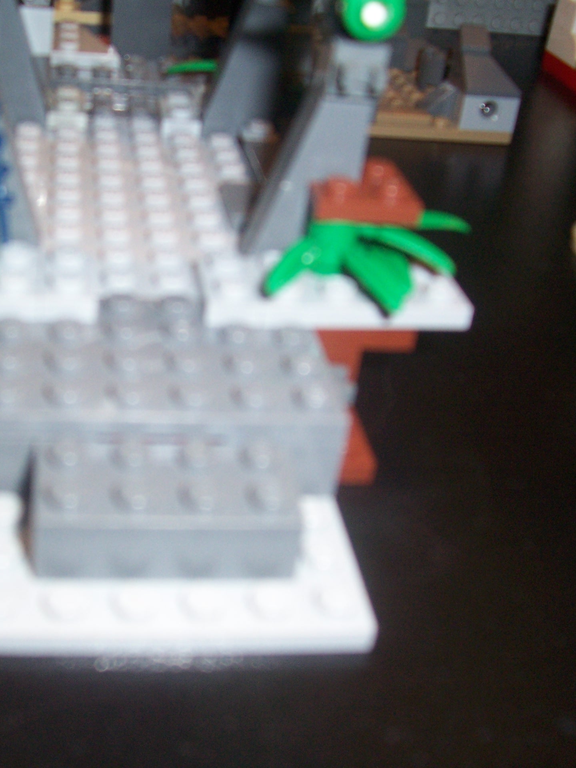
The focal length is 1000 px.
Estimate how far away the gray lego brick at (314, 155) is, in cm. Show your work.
Endpoints: (372, 43), (279, 250)
Real size ≈ 3.5 cm
Apparent size = √((372 − 279)² + (250 − 43)²) = 227 px
Distance = focal length × real size ÷ apparent size = 1000 × 3.5 ÷ 227 = 15.4 cm
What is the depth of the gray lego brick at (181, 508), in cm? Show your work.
Endpoints: (28, 508), (299, 508)
Real size ≈ 3.4 cm
Apparent size = 299 − 28 = 271 px
Distance = focal length × real size ÷ apparent size = 1000 × 3.4 ÷ 271 = 12.5 cm
